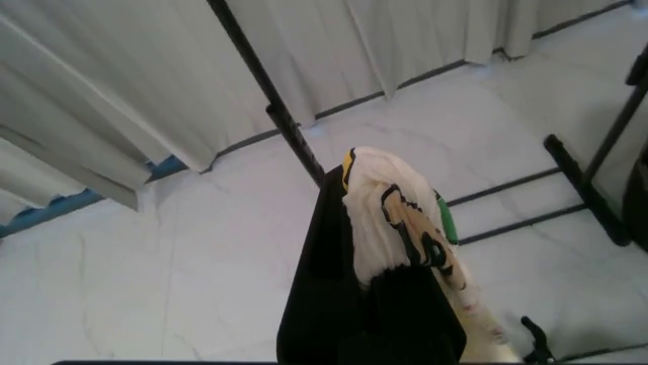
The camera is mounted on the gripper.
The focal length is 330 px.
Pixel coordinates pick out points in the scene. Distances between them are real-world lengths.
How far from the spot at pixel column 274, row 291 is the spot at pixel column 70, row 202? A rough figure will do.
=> Around 136 cm.
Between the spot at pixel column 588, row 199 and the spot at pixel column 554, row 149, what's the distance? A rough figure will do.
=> Around 20 cm.
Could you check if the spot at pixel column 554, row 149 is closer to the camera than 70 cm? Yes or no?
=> No.
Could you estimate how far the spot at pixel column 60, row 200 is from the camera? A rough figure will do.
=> Around 179 cm.
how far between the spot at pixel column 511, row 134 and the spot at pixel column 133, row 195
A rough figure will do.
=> Around 171 cm.
